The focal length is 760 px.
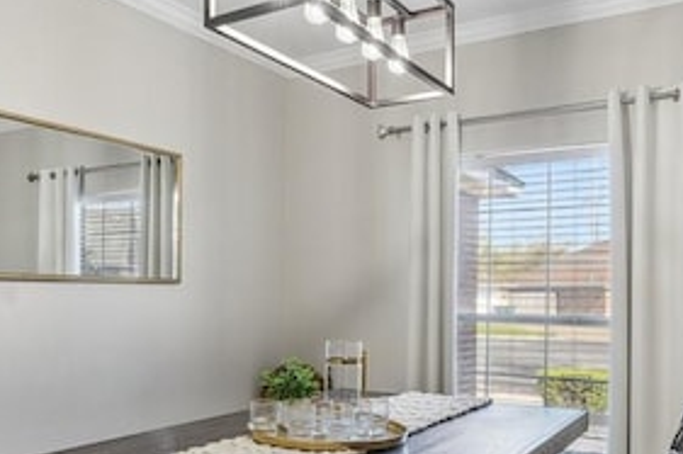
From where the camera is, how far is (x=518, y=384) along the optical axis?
3.80 meters

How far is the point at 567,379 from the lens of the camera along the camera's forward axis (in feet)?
12.1

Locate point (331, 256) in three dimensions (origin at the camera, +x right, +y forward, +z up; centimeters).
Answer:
(-7, 431, -18)

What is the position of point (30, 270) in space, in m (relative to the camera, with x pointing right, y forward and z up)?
(-1.21, 2.82, -0.17)

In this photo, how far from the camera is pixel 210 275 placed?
12.6ft

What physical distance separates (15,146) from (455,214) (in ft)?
6.90

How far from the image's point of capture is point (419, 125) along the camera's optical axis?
3.95 meters

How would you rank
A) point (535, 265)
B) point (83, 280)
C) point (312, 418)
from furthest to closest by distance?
point (535, 265) → point (83, 280) → point (312, 418)

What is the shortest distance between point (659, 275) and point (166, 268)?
2.17 meters

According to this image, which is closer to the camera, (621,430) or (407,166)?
(621,430)

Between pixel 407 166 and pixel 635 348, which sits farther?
pixel 407 166

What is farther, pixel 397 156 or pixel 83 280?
pixel 397 156

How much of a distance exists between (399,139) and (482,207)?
22.6 inches

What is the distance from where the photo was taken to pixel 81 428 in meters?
2.98

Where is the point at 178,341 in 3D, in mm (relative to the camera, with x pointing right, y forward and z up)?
(-797, 3574, -558)

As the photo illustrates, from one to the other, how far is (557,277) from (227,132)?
1819mm

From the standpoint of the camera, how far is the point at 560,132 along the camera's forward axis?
380cm

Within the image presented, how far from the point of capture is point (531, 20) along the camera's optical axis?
389 centimetres

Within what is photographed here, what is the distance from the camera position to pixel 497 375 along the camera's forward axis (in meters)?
3.86

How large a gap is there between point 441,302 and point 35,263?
77.7 inches

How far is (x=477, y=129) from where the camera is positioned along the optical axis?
397cm

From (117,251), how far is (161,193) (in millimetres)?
408

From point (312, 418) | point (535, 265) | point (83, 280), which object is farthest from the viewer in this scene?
point (535, 265)
